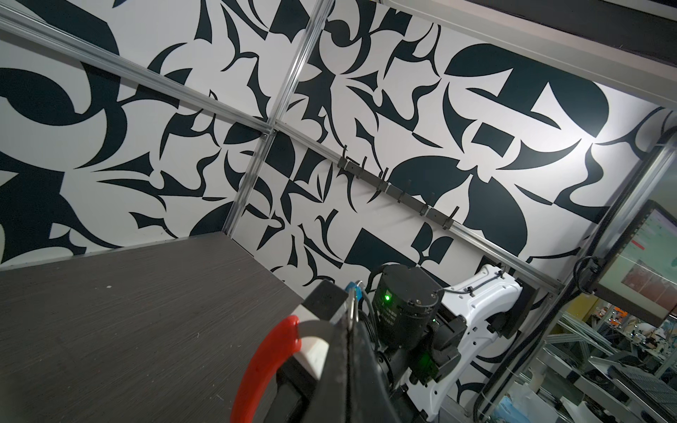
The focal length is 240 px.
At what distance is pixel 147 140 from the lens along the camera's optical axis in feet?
1.891

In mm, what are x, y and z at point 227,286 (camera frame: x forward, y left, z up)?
(677, 344, -226)

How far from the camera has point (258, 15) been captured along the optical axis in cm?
65.9

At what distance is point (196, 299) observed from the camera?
1.925ft

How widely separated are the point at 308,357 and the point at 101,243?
738 mm

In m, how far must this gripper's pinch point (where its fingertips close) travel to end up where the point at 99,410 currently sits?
0.492

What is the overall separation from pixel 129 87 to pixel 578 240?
1.125 meters

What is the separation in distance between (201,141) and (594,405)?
1.676 metres

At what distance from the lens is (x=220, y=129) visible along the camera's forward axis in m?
0.732

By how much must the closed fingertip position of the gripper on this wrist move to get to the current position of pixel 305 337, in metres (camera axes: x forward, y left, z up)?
(0.031, 0.022, -0.016)

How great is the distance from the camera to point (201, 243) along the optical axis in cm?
79.3

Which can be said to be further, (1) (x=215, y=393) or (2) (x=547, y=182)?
(2) (x=547, y=182)

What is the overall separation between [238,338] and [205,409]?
0.152 metres

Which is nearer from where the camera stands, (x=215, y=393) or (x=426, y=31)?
(x=215, y=393)

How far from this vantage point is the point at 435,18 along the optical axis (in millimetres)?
719

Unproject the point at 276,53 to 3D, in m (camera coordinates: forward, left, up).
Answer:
(0.772, 0.231, 0.454)

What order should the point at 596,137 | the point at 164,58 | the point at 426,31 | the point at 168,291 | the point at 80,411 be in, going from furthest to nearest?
the point at 426,31 > the point at 596,137 > the point at 168,291 > the point at 164,58 > the point at 80,411

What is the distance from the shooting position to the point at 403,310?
211 millimetres

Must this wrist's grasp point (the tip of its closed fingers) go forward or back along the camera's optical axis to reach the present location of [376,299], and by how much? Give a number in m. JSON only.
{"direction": "forward", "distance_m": 0.137}

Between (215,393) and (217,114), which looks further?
(217,114)

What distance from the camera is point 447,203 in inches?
28.41

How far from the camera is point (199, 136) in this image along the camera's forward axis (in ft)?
2.244

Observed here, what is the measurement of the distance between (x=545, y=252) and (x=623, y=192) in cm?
21.6

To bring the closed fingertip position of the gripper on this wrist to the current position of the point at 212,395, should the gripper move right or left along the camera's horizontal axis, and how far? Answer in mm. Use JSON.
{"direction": "left", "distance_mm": 244}

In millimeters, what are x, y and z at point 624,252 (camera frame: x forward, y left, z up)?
(485, -570, -97)

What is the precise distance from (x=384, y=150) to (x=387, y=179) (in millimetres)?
88

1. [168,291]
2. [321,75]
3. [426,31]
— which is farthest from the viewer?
[321,75]
